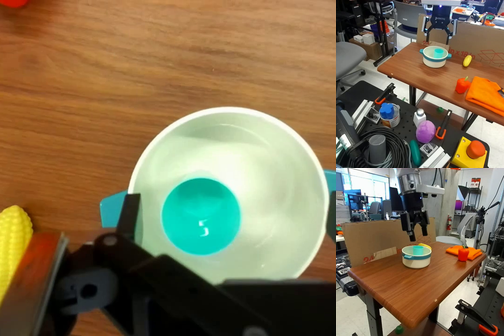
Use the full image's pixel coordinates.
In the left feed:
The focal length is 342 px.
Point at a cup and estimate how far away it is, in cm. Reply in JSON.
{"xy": [201, 216], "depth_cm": 23.0}
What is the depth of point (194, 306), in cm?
8.1
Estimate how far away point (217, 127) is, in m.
0.256
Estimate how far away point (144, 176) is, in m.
0.245
